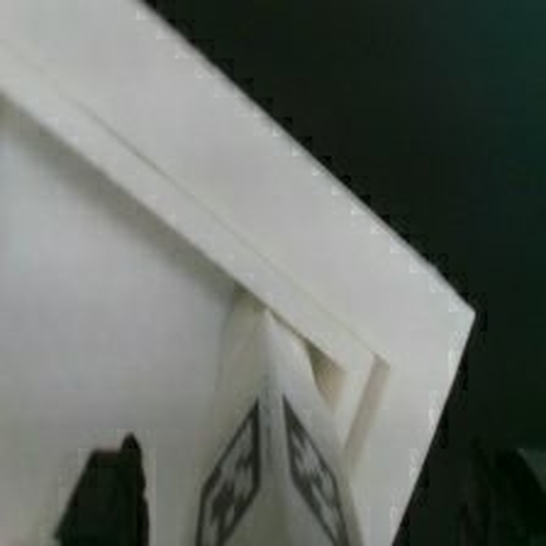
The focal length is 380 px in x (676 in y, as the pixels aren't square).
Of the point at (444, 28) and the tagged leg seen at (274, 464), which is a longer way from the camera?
the point at (444, 28)
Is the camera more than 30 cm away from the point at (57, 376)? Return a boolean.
false
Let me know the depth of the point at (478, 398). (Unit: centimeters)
15.5 cm
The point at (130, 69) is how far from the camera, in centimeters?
10.1 cm
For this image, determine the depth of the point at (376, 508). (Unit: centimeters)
12.6 cm
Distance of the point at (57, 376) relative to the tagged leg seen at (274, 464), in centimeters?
10.1 cm
